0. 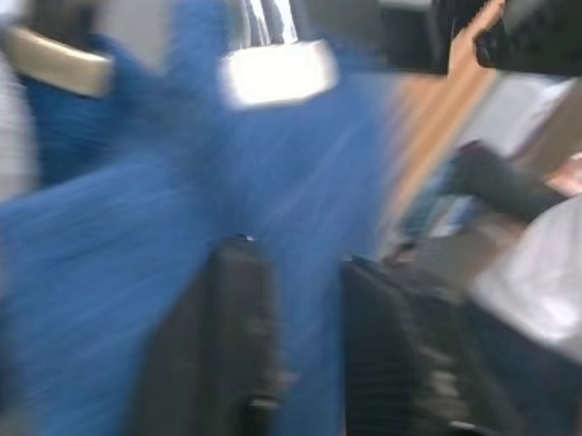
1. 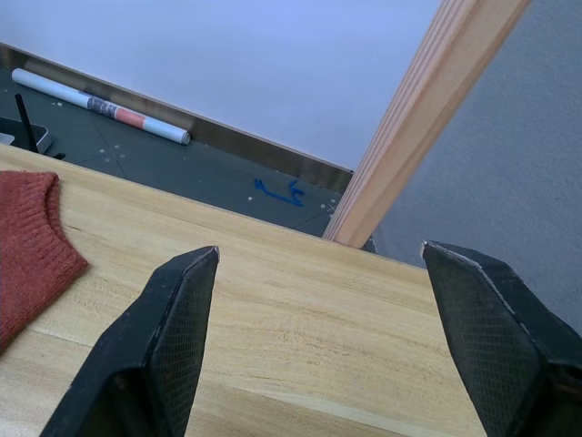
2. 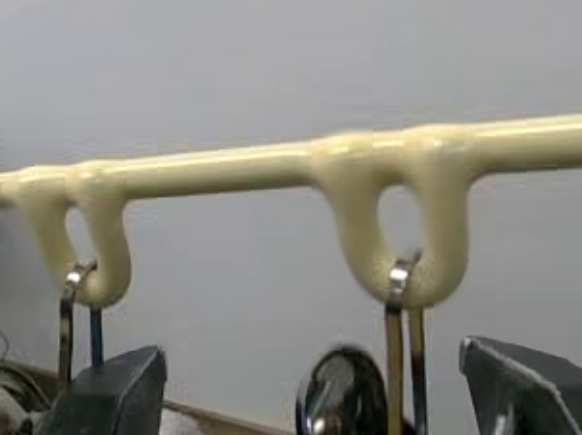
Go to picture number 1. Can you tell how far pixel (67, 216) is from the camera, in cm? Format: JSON {"result_cm": 24.7}
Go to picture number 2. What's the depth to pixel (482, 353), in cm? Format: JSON {"result_cm": 9.0}
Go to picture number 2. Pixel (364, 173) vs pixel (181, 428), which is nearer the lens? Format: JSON {"result": "pixel (364, 173)"}
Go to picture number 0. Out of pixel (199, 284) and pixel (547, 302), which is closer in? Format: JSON {"result": "pixel (199, 284)"}
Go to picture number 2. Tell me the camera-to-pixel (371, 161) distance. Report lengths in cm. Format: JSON {"result_cm": 9.7}
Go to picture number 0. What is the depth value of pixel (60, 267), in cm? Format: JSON {"result_cm": 9.9}
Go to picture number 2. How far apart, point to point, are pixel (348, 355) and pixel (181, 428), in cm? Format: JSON {"result_cm": 4.3}
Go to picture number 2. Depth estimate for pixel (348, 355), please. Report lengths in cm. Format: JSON {"result_cm": 9.5}
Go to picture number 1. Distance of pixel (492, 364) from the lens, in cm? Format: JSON {"result_cm": 7.1}
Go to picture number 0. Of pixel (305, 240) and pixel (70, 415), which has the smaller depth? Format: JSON {"result": "pixel (70, 415)"}
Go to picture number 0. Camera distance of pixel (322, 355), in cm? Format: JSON {"result_cm": 10.3}
